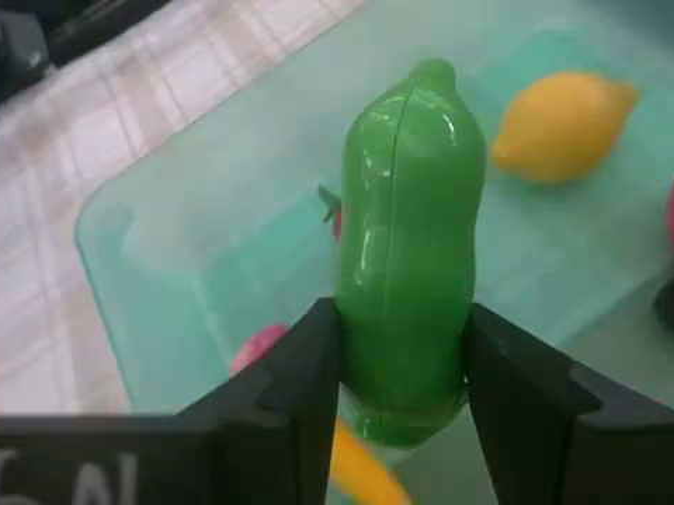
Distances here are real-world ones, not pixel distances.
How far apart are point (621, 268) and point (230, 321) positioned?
17.5 centimetres

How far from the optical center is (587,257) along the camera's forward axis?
185 mm

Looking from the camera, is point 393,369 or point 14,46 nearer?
point 393,369

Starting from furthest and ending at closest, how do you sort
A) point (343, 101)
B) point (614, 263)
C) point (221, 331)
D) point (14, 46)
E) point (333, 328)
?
1. point (14, 46)
2. point (343, 101)
3. point (221, 331)
4. point (614, 263)
5. point (333, 328)

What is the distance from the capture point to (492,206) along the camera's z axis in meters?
0.208

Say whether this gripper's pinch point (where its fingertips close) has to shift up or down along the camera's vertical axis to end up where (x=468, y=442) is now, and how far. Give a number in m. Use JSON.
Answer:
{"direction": "down", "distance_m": 0.055}

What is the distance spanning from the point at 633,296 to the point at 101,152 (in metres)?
0.315

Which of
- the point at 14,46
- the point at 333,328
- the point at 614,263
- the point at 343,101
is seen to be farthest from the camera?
the point at 14,46

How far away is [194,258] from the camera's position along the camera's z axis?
24.5cm

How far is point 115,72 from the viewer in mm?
339

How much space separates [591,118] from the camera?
0.166 metres

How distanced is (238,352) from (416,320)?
14.0 centimetres

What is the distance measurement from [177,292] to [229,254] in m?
0.033

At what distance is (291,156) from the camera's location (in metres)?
0.252

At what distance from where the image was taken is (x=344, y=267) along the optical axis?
0.099 m

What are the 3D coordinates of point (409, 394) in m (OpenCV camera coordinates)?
(0.016, 0.030, 0.096)

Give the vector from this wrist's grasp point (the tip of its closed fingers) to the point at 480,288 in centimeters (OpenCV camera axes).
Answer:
(4.6, -0.2, 8.6)

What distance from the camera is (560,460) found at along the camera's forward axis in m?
0.063

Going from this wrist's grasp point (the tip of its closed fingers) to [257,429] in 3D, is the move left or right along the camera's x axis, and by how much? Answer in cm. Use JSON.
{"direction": "left", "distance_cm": 2.5}

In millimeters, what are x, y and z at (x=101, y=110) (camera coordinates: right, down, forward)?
(-164, -100, 325)

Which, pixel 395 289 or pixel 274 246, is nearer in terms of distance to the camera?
pixel 395 289

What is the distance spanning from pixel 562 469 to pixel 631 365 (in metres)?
0.128

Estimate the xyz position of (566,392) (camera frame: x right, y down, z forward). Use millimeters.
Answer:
(33, 20, 62)

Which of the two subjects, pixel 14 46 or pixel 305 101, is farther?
pixel 14 46

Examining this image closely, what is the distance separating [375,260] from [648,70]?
20.1cm

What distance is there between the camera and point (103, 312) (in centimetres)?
24.8

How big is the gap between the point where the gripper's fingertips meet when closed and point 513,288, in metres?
0.100
